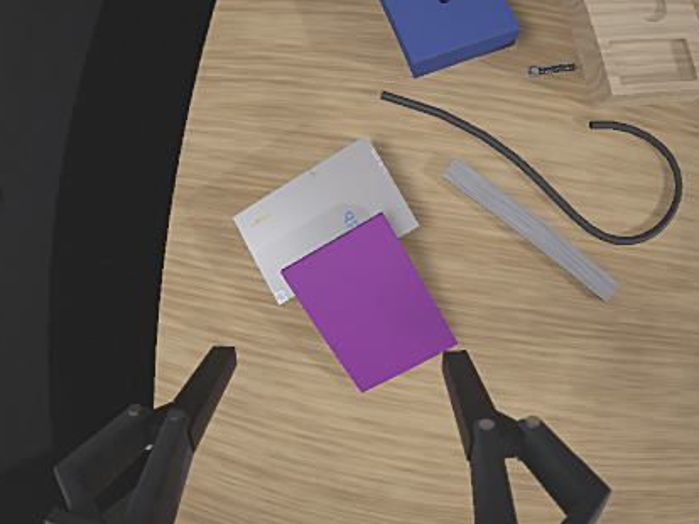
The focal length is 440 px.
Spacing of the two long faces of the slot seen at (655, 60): 0.03 m
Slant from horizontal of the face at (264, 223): 0 deg
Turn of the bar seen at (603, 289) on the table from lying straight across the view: 36 deg
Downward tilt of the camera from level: 79 deg
